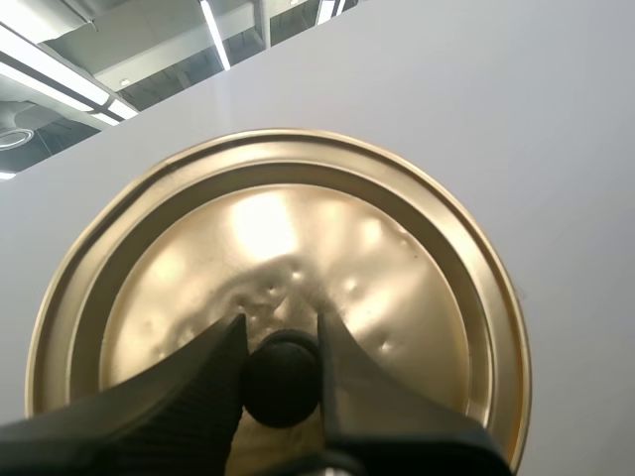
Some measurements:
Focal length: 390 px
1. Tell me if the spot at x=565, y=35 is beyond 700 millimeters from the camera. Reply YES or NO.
NO
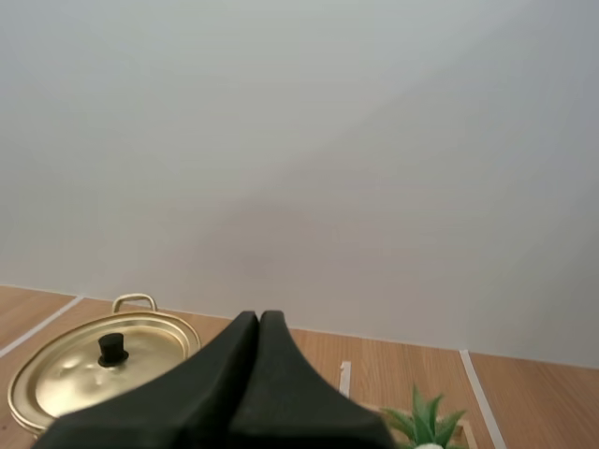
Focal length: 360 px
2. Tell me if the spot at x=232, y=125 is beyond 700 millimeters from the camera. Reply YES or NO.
NO
